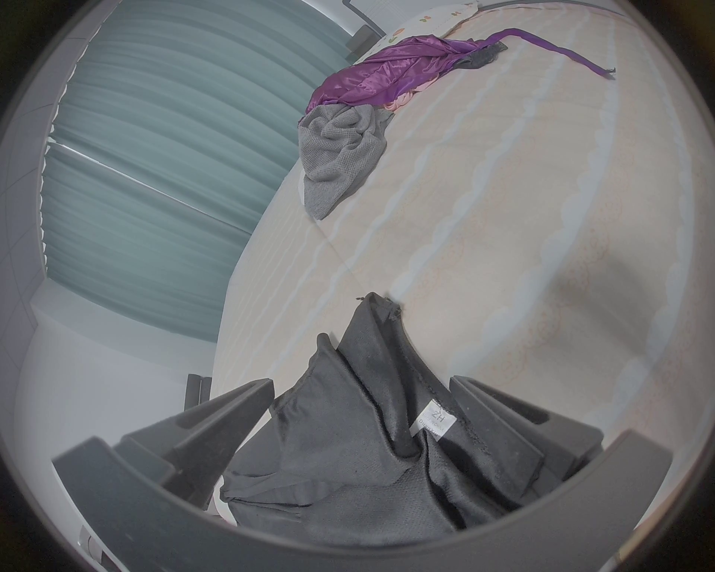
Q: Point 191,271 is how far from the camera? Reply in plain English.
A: The distance from the camera to point 191,271 is 1497 mm.
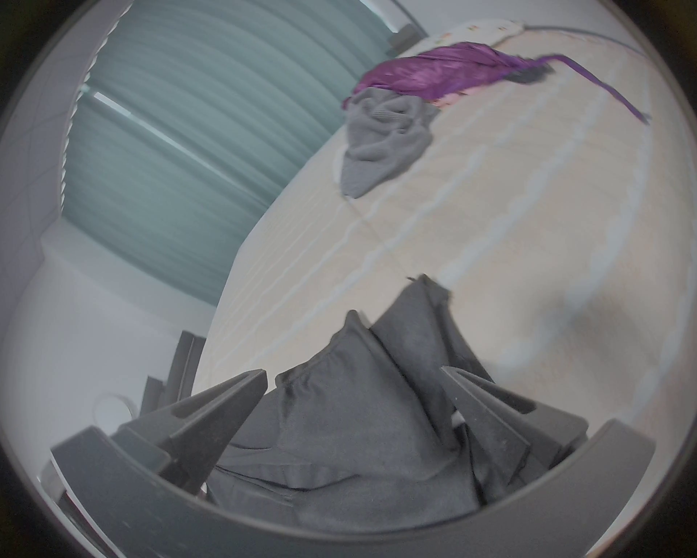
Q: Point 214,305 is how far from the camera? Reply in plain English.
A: The distance from the camera to point 214,305 is 2266 mm.
